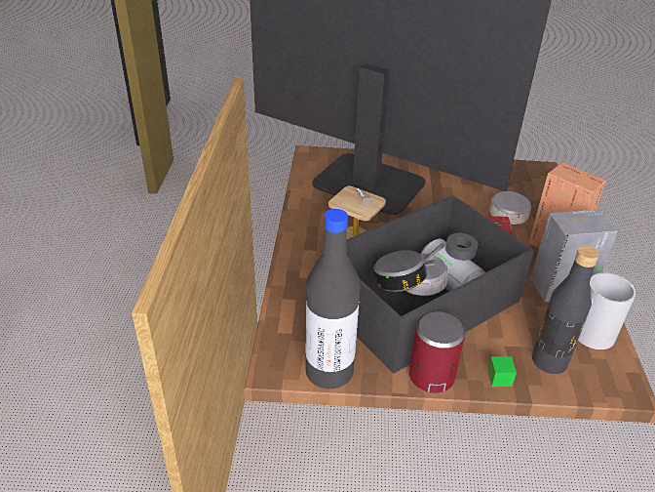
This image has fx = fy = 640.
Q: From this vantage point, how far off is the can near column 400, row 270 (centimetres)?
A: Depth: 101.9 centimetres.
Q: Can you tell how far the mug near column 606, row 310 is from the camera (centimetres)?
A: Looks like 101.1 centimetres.
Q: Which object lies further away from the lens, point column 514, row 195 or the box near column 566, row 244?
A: Point column 514, row 195 is the more distant one.
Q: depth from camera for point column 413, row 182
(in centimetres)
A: 144.1 centimetres or so.
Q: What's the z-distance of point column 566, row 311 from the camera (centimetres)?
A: 93.8 centimetres, roughly.
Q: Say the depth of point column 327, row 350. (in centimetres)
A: Approximately 93.5 centimetres.
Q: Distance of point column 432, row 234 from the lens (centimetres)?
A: Looks like 122.5 centimetres.
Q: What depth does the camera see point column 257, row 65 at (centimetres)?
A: I'd estimate 142.6 centimetres.
